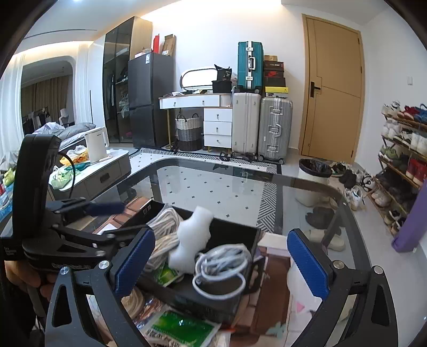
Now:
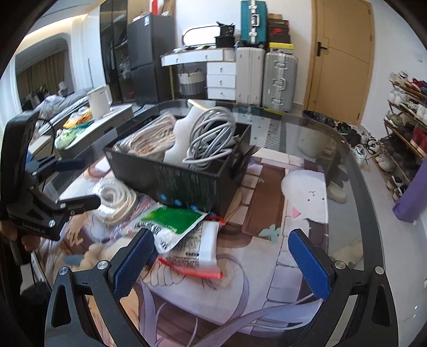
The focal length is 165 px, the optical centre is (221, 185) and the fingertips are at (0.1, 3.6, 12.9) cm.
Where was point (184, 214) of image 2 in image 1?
[197, 326]
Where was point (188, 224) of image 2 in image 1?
[202, 338]
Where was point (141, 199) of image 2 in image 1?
[147, 300]
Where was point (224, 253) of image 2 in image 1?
out of view
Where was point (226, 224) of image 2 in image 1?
[235, 328]
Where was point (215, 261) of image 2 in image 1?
out of view
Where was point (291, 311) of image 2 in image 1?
out of view
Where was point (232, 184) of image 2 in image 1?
[241, 298]
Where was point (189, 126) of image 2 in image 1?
[195, 234]
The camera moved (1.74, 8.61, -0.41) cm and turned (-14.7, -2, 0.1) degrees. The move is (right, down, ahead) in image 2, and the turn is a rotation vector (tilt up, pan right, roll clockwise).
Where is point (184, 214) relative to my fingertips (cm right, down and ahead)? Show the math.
Same point in image 1: (197, 326)
Lens distortion: too large to triangulate
Depth ~ 16.8 cm
Right of the camera ~ -3.9 cm
Down from the camera ~ 3.1 cm
From the fingertips = (right, down, depth) - fingertips = (-3.9, 3.1, 16.8) - (0.1, 3.6, 12.9) = (-4.0, -0.5, 3.9) cm
Would the fingertips close on that exact spot? no
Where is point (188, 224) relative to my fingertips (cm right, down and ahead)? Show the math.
Same point in image 1: (202, 338)
Lens distortion: too large to triangulate
Depth ~ 15.2 cm
Right of the camera ~ -3.2 cm
Down from the camera ~ 3.8 cm
From the fingertips = (right, down, depth) - fingertips = (-3.2, 3.8, 15.2) - (0.1, 3.6, 12.9) = (-3.3, 0.2, 2.3) cm
Would the fingertips close on that exact spot? no
